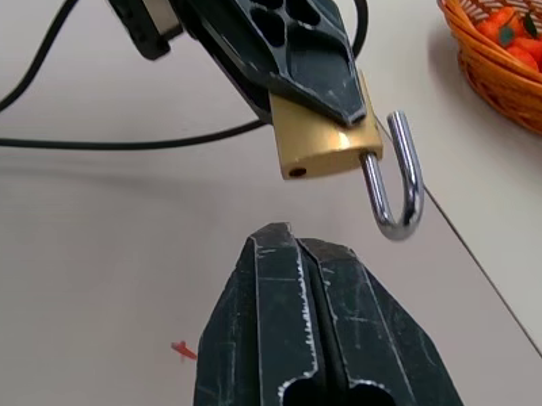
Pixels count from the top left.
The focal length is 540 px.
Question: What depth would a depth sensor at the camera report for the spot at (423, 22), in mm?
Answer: 599 millimetres.

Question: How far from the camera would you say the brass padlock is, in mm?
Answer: 118 millimetres.

